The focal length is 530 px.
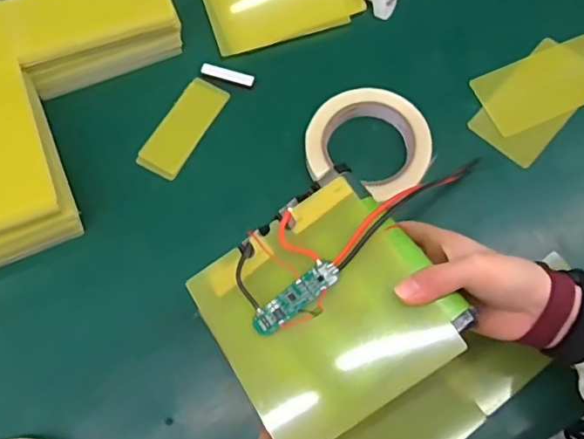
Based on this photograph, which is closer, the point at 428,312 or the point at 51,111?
the point at 428,312

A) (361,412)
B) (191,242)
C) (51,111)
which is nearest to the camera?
(361,412)

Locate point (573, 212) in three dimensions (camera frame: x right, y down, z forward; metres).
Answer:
(0.250, -0.006, 0.469)

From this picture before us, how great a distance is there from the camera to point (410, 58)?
53.7 centimetres

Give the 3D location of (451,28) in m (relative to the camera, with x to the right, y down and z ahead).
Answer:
(0.164, -0.196, 0.549)

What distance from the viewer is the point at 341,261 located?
35.6cm

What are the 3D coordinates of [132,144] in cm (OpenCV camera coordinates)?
(-14.9, -7.0, 50.7)

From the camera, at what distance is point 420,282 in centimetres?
33.3

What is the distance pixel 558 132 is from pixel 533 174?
0.161ft

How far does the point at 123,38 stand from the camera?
0.513 meters

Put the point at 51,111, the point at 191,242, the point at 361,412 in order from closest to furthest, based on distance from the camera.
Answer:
the point at 361,412, the point at 191,242, the point at 51,111

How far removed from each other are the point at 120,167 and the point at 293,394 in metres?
0.274

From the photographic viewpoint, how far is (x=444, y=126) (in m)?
0.507

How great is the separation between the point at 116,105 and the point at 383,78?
25.9 centimetres

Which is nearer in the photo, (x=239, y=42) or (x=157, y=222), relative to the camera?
(x=157, y=222)

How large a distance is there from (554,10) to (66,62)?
493mm

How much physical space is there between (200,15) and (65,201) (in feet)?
0.751

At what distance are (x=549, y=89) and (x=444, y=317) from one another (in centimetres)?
29.2

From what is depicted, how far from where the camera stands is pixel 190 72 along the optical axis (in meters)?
0.525

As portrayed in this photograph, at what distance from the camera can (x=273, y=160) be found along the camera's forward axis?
0.492 metres

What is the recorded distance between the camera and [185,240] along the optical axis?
1.527 ft

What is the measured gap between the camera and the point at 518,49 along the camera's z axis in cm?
54.7
